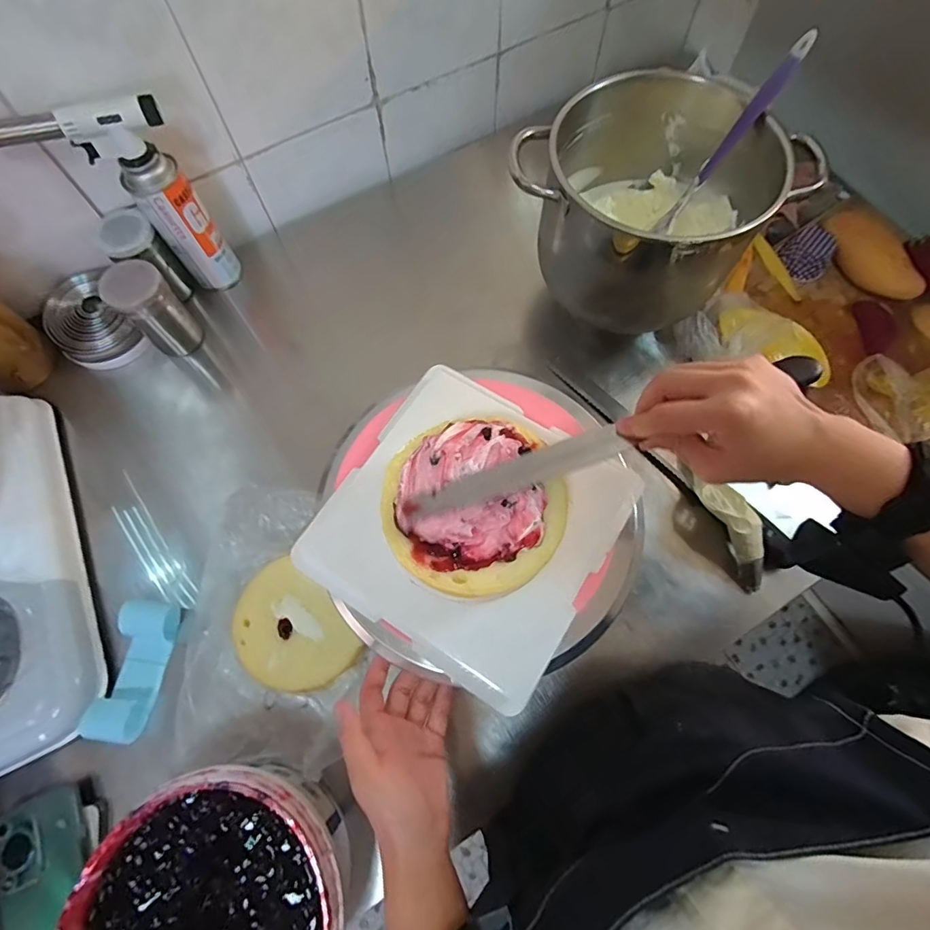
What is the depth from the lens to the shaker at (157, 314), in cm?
61.5
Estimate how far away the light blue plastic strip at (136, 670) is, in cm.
49.9
